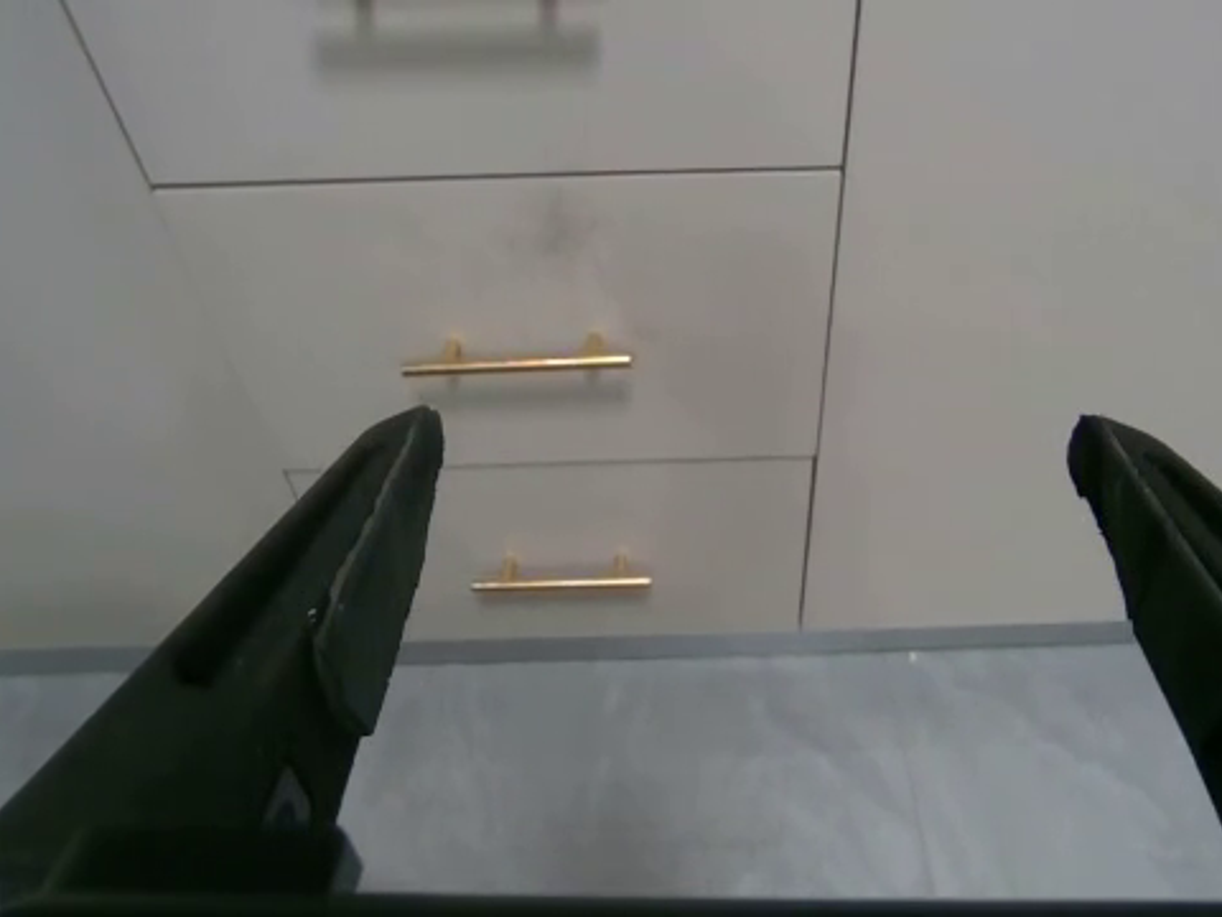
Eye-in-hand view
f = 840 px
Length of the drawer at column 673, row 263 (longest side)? ~41.5 centimeters.
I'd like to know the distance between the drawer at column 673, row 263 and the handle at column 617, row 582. ~30.5 centimeters.
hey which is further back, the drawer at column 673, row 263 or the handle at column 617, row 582 The handle.
